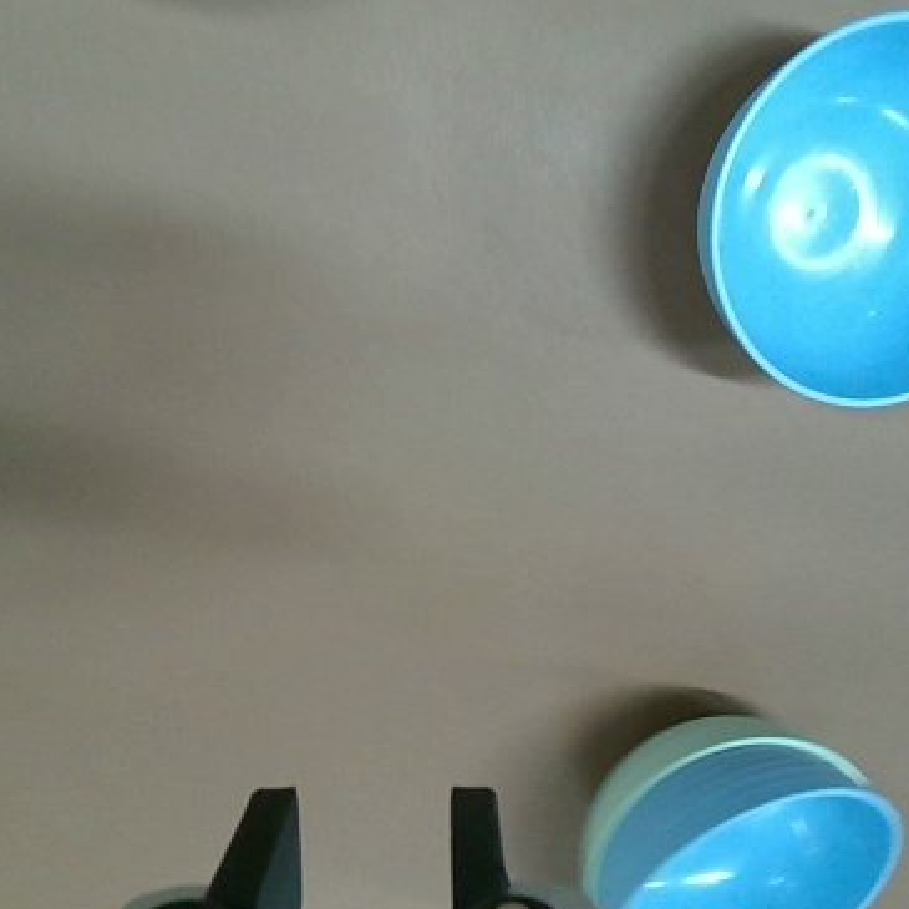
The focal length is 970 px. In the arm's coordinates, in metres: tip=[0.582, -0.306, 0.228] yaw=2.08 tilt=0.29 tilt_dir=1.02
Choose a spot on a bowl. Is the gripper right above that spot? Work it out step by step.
Bowl: at (885, 188)
Going straight down, the gripper lands at: (323, 442)
Error right in the image ≈ 0.220 m
Error up in the image ≈ 0.092 m
Image right, in the arm's axes = (cos(yaw), sin(yaw)) = (cos(2.08), sin(2.08)) = (-0.487, 0.873)
Image up, in the arm's axes = (-sin(yaw), cos(yaw)) = (-0.873, -0.487)
Move = error right × image right + error up × image up = 0.220 × (-0.487, 0.873) + 0.092 × (-0.873, -0.487) = (-0.187, 0.147) m
New position = tip + move = (0.582, -0.306) + (-0.187, 0.147) = (0.395, -0.159) m
Distance to move = √((-0.187)² + 0.147²) = 0.238 m
Lined up (within 0.02 m)? 0.238 ≥ 0.02, so no
